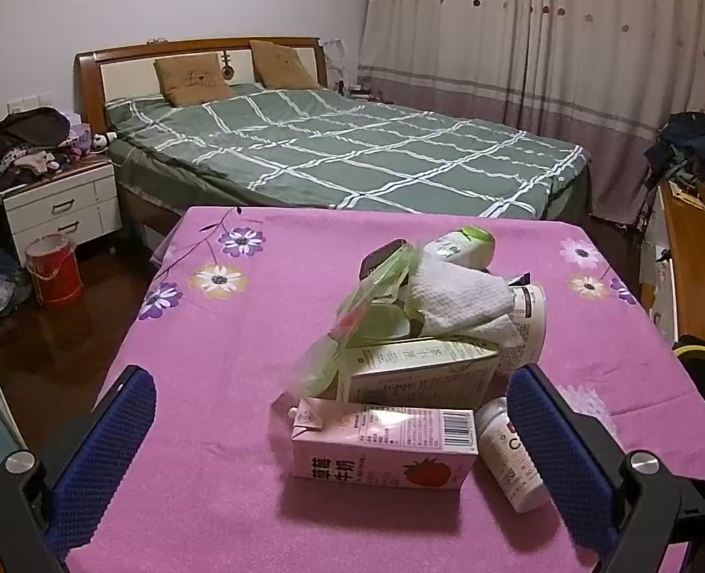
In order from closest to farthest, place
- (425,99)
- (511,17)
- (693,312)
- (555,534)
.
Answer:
(555,534), (693,312), (511,17), (425,99)

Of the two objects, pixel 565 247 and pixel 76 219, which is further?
pixel 76 219

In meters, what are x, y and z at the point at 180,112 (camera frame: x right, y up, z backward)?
(-0.868, 0.875, -1.932)

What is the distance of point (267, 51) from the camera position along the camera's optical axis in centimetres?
252.7

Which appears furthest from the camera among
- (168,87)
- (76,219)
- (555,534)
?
(168,87)

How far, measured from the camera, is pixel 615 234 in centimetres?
264.5

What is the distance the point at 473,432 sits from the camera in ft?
0.906

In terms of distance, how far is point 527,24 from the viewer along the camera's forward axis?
256.8 cm

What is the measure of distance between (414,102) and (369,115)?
113.6 cm

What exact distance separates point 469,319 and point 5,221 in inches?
75.39

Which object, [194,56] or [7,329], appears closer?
[7,329]

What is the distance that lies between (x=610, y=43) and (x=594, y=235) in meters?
1.386

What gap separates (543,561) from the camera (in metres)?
0.230

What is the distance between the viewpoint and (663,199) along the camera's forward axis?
160.1cm

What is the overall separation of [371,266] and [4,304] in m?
1.805

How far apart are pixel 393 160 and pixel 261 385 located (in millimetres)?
1380

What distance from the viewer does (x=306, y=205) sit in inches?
46.90

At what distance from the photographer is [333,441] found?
0.267m

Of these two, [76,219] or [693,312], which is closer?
[693,312]

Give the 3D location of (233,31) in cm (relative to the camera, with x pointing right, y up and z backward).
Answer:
(-76.3, 165.5, -238.3)

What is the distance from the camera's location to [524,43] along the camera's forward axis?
2.651m

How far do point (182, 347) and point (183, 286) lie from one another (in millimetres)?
107

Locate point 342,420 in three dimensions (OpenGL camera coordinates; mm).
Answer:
(-6, -91, -282)
